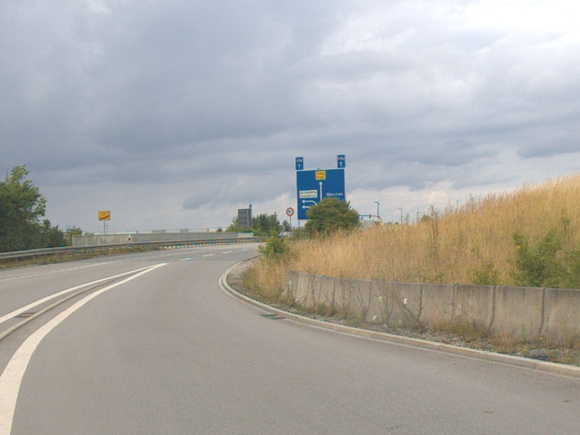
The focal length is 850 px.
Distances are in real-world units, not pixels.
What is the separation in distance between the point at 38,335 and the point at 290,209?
1885 inches

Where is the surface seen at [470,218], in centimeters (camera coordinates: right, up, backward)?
(443, -2, -2100)

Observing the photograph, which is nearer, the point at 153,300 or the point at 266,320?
the point at 266,320

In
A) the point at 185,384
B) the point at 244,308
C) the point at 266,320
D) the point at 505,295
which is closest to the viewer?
the point at 185,384

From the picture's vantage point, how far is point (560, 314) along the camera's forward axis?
37.9ft

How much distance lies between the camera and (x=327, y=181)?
61.8m

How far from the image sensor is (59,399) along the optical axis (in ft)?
27.5

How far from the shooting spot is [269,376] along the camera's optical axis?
961cm

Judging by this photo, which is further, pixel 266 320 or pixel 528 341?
pixel 266 320

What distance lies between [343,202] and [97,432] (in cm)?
5510

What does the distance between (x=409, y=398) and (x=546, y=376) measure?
2074mm

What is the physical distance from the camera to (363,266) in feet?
65.0

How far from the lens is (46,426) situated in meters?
7.02

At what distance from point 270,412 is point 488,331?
580 cm

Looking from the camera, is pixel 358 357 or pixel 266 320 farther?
pixel 266 320

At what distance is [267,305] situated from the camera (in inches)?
824

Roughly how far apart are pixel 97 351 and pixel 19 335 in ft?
10.8

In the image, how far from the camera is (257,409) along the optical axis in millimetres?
7613

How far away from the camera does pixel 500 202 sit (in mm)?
24295

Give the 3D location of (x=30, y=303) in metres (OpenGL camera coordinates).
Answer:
(-7.21, -2.28, -23.57)

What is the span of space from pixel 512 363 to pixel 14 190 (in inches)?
1971

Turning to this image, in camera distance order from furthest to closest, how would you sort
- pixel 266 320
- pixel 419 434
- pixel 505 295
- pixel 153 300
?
pixel 153 300 > pixel 266 320 > pixel 505 295 > pixel 419 434

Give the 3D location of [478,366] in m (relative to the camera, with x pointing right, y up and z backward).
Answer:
(2.23, -1.68, -10.05)
